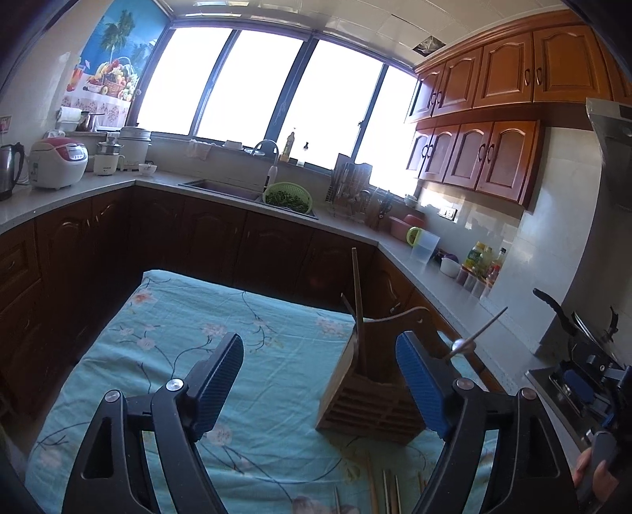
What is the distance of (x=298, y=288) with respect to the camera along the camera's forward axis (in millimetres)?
1333

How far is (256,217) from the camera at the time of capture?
1.144 metres

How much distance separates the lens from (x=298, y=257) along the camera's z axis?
126.4cm

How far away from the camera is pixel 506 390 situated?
38.8cm

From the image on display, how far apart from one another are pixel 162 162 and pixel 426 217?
82.79 inches

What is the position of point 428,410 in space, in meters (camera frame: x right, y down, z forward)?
(0.040, 0.051, 0.072)

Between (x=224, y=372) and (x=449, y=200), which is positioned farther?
(x=449, y=200)

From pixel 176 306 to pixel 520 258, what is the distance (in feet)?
3.606

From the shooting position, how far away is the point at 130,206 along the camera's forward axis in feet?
3.244

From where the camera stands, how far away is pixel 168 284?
399 millimetres

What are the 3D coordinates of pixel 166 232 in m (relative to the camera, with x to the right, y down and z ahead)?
(-0.793, -0.200, 1.089)

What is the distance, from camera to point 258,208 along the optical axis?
3.682 ft

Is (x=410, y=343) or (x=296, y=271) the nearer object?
(x=410, y=343)

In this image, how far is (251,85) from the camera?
1431mm

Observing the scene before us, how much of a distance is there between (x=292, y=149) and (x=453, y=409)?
6.128 feet

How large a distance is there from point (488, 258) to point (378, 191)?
101.9 centimetres

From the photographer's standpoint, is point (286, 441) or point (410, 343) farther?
point (286, 441)

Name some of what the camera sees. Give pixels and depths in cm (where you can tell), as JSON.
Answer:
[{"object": "teal floral tablecloth", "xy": [190, 328], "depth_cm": 32.5}, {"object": "wooden utensil holder", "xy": [371, 399], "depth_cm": 21.6}, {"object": "rice cooker", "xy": [58, 162]}, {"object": "wooden chopstick", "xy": [358, 301]}]
